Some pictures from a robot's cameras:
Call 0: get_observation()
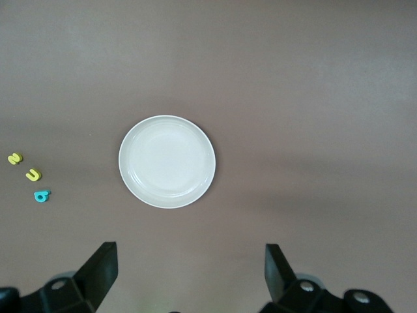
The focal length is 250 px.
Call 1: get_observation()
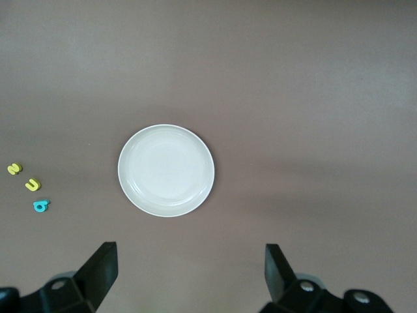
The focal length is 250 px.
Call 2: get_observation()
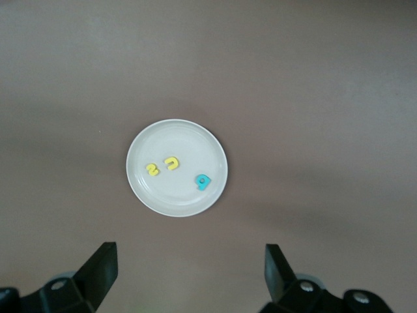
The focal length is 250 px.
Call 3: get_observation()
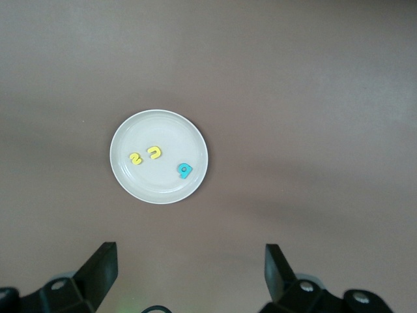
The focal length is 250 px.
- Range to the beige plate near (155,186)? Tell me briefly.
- 54.9 centimetres.
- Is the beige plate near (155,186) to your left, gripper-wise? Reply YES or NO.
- YES
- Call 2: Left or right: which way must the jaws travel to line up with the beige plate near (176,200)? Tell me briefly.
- Going by the photo, left.
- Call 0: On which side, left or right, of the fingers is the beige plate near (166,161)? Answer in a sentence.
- That's left.
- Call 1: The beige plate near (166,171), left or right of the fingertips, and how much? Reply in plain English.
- 7.9 centimetres to the left to line up with the beige plate near (166,171).
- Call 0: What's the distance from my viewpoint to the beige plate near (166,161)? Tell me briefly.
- 53.9 centimetres or so.
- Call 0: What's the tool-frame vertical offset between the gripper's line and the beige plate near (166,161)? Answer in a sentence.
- Moving 0.8 centimetres up aligns it.
